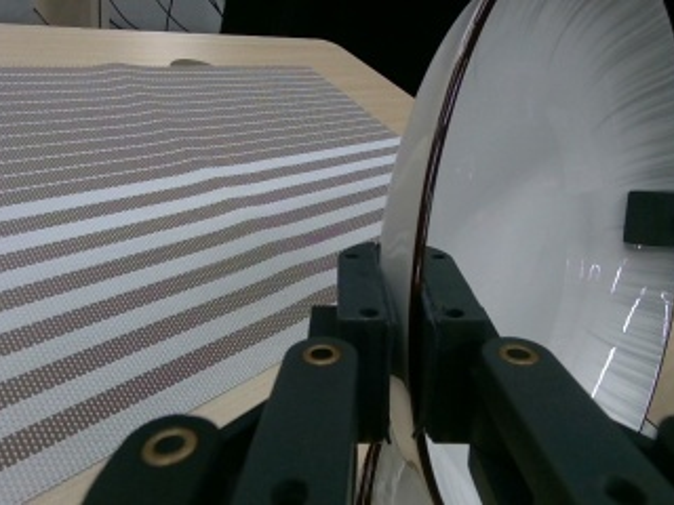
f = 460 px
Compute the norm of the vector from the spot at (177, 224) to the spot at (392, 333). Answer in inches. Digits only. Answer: 8.7
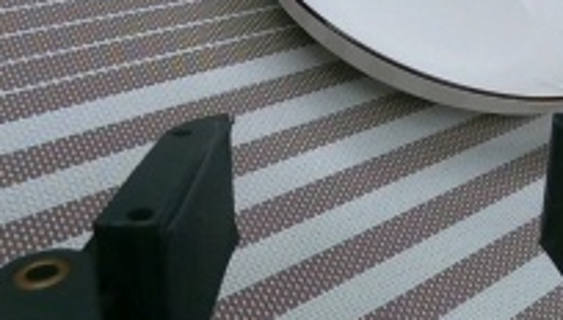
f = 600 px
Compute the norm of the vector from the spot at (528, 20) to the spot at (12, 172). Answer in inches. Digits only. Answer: 9.0
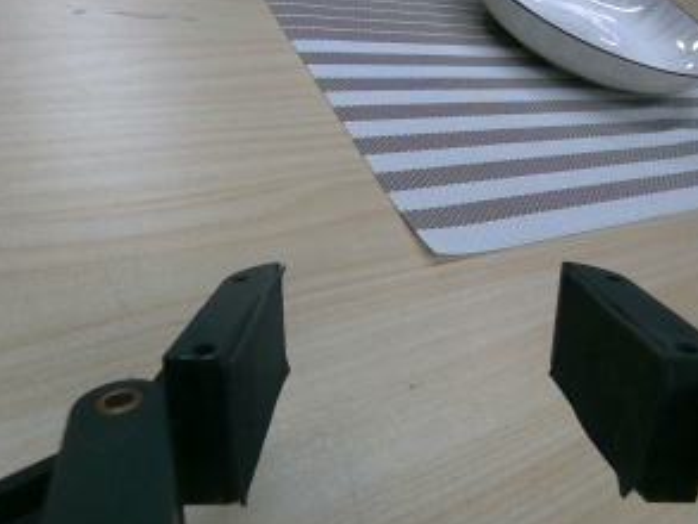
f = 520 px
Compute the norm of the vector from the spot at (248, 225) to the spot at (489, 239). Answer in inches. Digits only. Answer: 3.6
